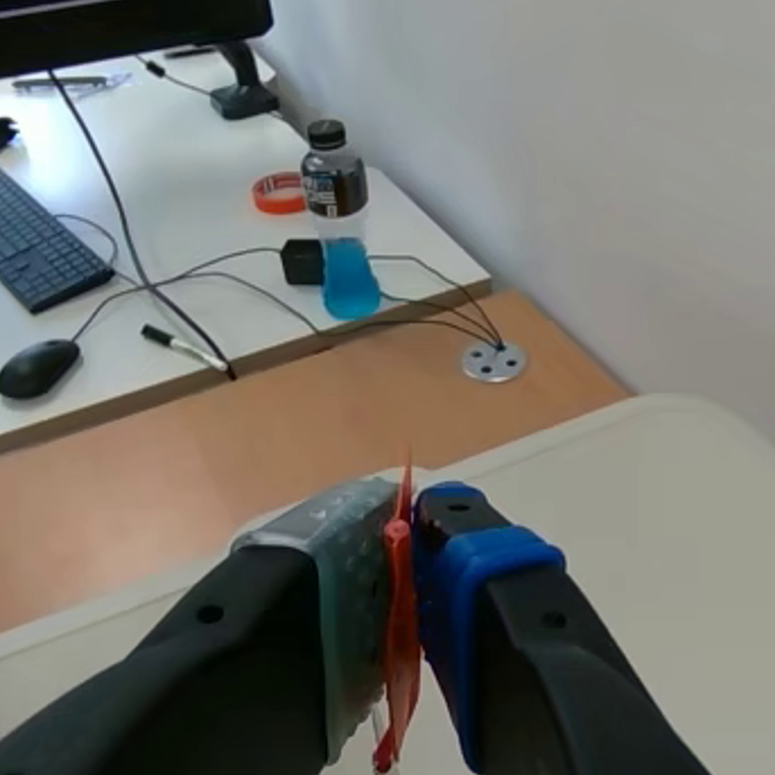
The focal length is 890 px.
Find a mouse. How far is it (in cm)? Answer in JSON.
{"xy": [41, 364], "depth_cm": 96.3}
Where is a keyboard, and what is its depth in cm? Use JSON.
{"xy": [7, 229], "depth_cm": 119.2}
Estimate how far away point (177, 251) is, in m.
1.157
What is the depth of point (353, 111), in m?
1.366
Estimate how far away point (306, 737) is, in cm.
10.2
